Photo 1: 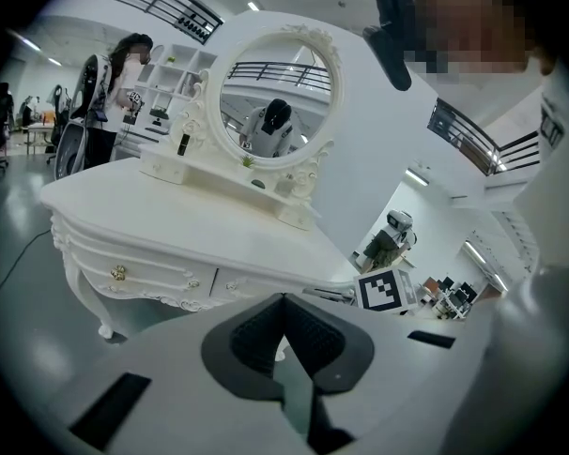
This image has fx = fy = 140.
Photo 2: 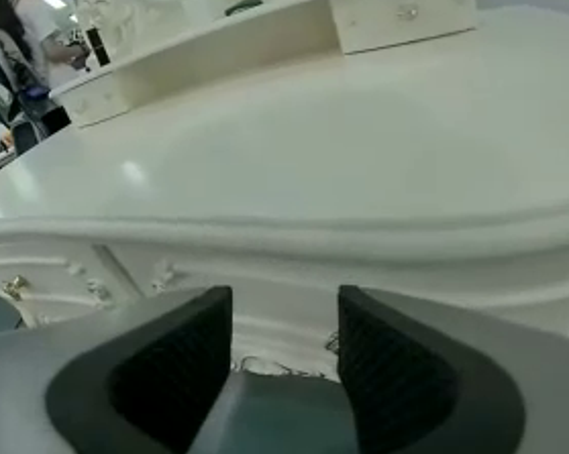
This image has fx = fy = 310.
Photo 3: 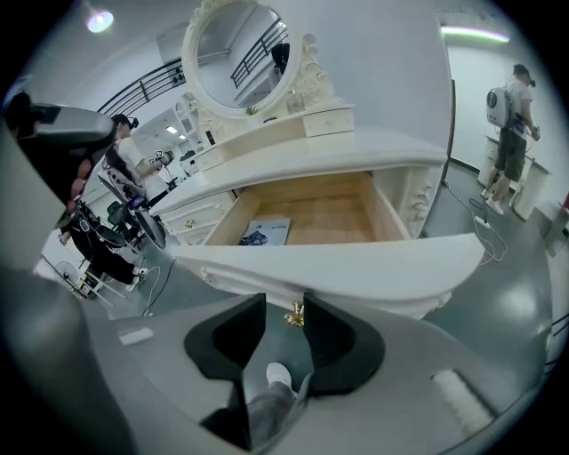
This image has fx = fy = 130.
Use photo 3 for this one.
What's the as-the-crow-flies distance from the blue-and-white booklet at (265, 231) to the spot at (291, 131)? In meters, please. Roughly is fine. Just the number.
0.42
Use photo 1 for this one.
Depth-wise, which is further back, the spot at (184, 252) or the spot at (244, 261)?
spot at (244, 261)
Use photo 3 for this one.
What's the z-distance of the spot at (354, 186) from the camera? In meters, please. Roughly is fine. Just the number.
0.33
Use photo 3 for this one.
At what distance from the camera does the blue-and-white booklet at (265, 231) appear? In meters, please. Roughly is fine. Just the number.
0.32
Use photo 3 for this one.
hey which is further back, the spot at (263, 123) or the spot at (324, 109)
spot at (263, 123)
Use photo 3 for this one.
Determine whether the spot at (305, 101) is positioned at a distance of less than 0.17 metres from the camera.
No
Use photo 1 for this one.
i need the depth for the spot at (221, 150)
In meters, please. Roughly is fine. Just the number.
0.48
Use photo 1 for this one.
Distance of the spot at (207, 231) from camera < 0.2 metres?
No
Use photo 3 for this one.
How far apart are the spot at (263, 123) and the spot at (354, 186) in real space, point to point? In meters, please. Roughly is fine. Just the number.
0.43
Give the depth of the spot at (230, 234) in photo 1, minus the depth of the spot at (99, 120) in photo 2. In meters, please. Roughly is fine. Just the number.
-0.16
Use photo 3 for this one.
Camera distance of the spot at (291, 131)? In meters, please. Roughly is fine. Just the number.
0.46
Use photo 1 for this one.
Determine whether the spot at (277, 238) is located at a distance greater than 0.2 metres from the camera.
Yes
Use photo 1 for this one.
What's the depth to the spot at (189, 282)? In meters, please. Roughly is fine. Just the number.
0.27
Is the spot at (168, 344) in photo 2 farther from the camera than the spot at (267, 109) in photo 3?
No
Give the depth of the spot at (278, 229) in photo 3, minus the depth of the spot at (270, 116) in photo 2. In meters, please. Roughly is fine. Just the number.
0.05
